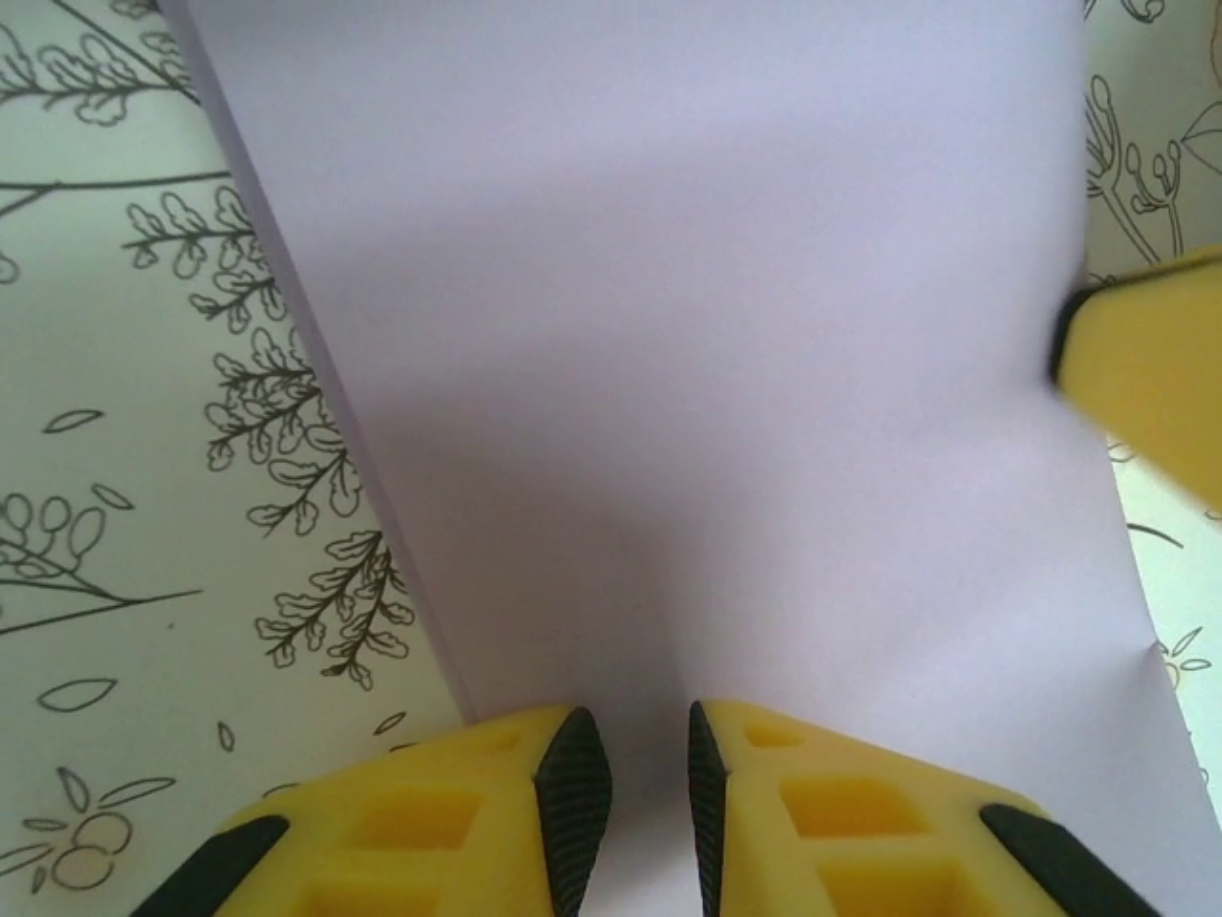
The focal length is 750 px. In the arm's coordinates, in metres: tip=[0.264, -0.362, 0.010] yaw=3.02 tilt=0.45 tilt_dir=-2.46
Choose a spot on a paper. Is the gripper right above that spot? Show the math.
Paper: pixel (676, 295)
Where the gripper would land: (632, 732)
Offset right in the picture ≈ 0.004 m
Offset up in the picture ≈ 0.054 m
Picture right, in the arm's axes = (cos(yaw), sin(yaw)) = (cos(3.02), sin(3.02)) = (-0.993, 0.121)
Picture up, in the arm's axes = (-sin(yaw), cos(yaw)) = (-0.121, -0.993)
Move = offset right * picture right + offset up * picture up = 0.004 * (-0.993, 0.121) + 0.054 * (-0.121, -0.993) = (-0.011, -0.053) m
New position = tip + move = (0.264, -0.362) + (-0.011, -0.053) = (0.253, -0.415) m
Distance to move = sqrt((-0.011)^2 + (-0.053)^2) = 0.054 m
Lined up (within 0.02 m)? 0.054 >= 0.02, so no
